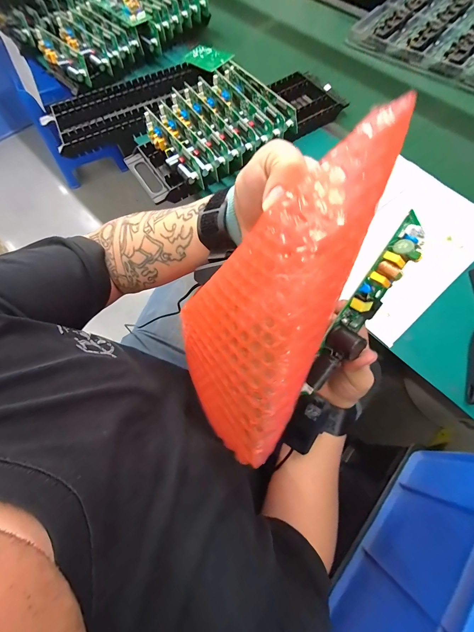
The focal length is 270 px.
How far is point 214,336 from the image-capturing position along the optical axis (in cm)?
19.0

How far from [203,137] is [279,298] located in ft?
1.580

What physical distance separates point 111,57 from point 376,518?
1.067 m

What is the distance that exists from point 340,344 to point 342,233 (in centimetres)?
12.9

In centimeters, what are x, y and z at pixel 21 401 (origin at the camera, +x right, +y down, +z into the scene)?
(-13.9, 5.5, 17.2)

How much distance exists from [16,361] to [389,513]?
1.823ft

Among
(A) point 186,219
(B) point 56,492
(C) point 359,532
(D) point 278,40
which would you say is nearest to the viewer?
(B) point 56,492

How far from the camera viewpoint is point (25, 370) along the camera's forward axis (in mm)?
187

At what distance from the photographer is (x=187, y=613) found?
0.148 meters

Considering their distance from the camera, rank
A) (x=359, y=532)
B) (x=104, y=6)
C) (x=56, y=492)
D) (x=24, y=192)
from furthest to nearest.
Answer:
1. (x=24, y=192)
2. (x=104, y=6)
3. (x=359, y=532)
4. (x=56, y=492)

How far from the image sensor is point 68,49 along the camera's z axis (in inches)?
23.11

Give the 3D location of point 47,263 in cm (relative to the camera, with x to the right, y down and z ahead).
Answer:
(-18.6, -5.2, 26.3)

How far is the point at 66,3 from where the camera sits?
2.171ft

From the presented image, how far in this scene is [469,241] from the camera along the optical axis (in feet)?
1.502

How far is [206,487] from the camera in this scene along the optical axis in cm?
21.2

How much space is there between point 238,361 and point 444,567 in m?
0.371

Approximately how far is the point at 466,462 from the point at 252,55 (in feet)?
3.595

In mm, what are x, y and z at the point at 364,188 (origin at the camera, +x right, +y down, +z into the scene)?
(61, -60, 127)

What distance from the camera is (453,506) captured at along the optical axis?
342 millimetres

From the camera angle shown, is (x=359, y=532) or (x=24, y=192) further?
(x=24, y=192)

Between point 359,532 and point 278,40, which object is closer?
point 359,532

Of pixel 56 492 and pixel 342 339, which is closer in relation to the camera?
pixel 56 492

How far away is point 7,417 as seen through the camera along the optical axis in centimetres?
16.1
